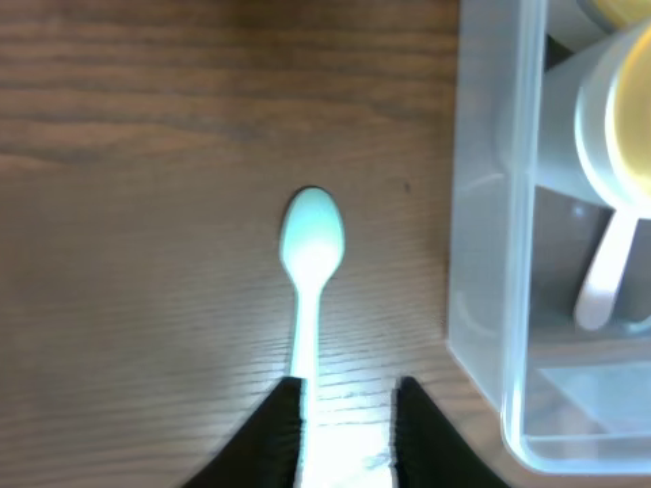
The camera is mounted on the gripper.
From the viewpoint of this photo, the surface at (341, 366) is 258 mm away.
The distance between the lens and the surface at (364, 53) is 235 mm.
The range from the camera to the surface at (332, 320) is 253 mm.
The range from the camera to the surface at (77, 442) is 246 mm.
